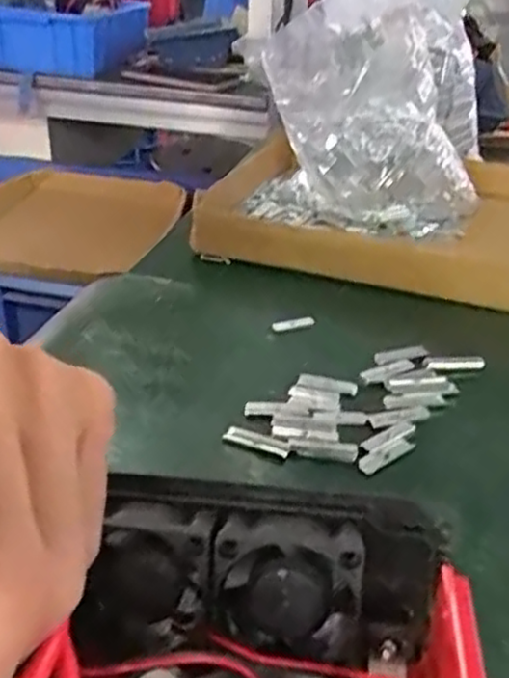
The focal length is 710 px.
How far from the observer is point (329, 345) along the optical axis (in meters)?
0.45

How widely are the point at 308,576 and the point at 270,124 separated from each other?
0.78 meters

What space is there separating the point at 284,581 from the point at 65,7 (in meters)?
0.91

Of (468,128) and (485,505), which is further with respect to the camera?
(468,128)

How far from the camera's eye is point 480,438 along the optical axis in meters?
0.33

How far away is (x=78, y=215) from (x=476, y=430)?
802 mm

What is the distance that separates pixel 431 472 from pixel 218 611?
5.94 inches

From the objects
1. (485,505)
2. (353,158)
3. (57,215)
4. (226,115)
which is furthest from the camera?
(57,215)

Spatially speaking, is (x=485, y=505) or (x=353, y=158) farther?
(x=353, y=158)

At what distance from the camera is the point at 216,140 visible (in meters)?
0.94

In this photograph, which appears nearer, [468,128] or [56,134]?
[468,128]

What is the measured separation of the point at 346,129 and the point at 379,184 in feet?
0.15

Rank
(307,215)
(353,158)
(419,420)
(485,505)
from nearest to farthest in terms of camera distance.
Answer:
1. (485,505)
2. (419,420)
3. (353,158)
4. (307,215)

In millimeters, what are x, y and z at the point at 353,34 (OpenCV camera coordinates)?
(77, -238, 543)

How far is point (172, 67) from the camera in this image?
1.01m

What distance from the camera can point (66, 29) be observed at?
903mm

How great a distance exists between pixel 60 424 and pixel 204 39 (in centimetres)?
95.5

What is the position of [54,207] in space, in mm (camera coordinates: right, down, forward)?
(-287, -188, 1024)

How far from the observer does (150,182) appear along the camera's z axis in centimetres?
99.2

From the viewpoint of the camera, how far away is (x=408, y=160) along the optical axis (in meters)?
0.49

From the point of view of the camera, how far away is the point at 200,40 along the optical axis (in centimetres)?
100.9

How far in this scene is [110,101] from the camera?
95.7cm

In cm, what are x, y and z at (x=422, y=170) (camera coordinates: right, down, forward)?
(12.0, -12.0, 49.7)
